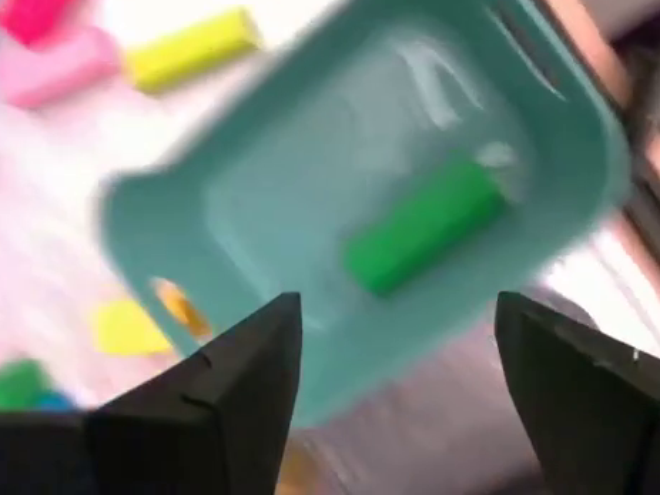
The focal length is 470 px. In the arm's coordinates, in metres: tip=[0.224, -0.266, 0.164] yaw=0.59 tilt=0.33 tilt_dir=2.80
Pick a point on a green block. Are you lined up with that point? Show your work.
Green block: pixel (12, 388)
Where the gripper would land: (420, 251)
Error right in the image ≈ -0.285 m
Error up in the image ≈ -0.108 m
Image right, in the arm's axes = (cos(yaw), sin(yaw)) = (cos(0.59), sin(0.59)) = (0.831, 0.556)
Image up, in the arm's axes = (-sin(yaw), cos(yaw)) = (-0.556, 0.831)
Move = error right * image right + error up * image up = -0.285 * (0.831, 0.556) + (-0.108) * (-0.556, 0.831) = (-0.177, -0.248) m
New position = tip + move = (0.224, -0.266) + (-0.177, -0.248) = (0.047, -0.514) m
Distance to move = sqrt((-0.177)^2 + (-0.248)^2) = 0.305 m
Lined up (within 0.02 m)? 0.305 >= 0.02, so no
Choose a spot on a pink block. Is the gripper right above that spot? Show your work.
Pink block: pixel (37, 76)
Where the gripper would land: (420, 251)
Error right in the image ≈ -0.245 m
Error up in the image ≈ 0.105 m
Image right, in the arm's axes = (cos(yaw), sin(yaw)) = (cos(0.59), sin(0.59)) = (0.831, 0.556)
Image up, in the arm's axes = (-sin(yaw), cos(yaw)) = (-0.556, 0.831)
Move = error right * image right + error up * image up = -0.245 * (0.831, 0.556) + 0.105 * (-0.556, 0.831) = (-0.262, -0.049) m
New position = tip + move = (0.224, -0.266) + (-0.262, -0.049) = (-0.038, -0.315) m
Distance to move = sqrt((-0.262)^2 + (-0.049)^2) = 0.267 m
Lined up (within 0.02 m)? 0.267 >= 0.02, so no
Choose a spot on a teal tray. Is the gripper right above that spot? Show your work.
Teal tray: pixel (436, 74)
Where the gripper would land: (420, 251)
Error right in the image ≈ 0.007 m
Error up in the image ≈ 0.094 m
Image right, in the arm's axes = (cos(yaw), sin(yaw)) = (cos(0.59), sin(0.59)) = (0.831, 0.556)
Image up, in the arm's axes = (-sin(yaw), cos(yaw)) = (-0.556, 0.831)
Move = error right * image right + error up * image up = 0.007 * (0.831, 0.556) + 0.094 * (-0.556, 0.831) = (-0.046, 0.082) m
New position = tip + move = (0.224, -0.266) + (-0.046, 0.082) = (0.178, -0.184) m
Distance to move = sqrt((-0.046)^2 + 0.082^2) = 0.094 m
Lined up (within 0.02 m)? 0.094 >= 0.02, so no
